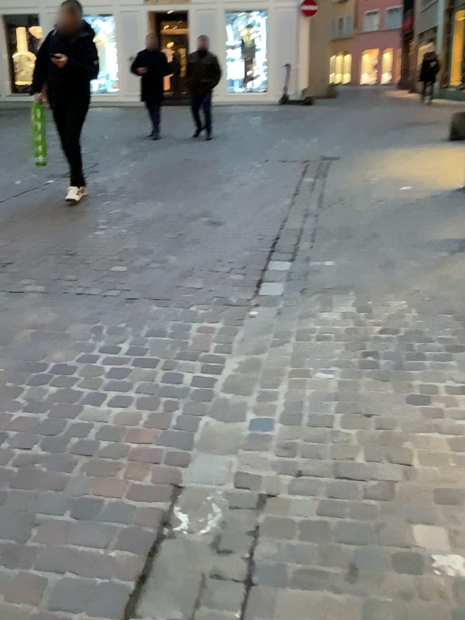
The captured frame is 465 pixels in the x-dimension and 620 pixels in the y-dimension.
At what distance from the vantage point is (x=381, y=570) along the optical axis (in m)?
1.85

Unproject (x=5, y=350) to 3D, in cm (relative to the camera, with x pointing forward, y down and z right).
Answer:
(316, 18, -101)

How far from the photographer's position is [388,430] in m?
2.51

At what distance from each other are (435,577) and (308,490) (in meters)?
0.48

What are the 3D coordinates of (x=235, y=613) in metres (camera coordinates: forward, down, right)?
(1.73, 0.73, 0.01)

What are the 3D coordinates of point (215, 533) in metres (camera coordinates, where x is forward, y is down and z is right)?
(2.02, 0.63, -0.05)

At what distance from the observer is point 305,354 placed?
317 cm

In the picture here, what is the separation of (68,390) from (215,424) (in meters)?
0.62

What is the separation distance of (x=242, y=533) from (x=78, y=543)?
0.45 meters

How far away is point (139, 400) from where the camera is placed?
274 centimetres

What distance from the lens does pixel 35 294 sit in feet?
12.8

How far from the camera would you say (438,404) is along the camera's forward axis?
8.77 ft

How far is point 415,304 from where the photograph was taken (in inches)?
147

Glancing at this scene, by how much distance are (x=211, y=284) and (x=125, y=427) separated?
171 centimetres

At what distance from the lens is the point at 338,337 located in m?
3.34

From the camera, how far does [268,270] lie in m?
4.41
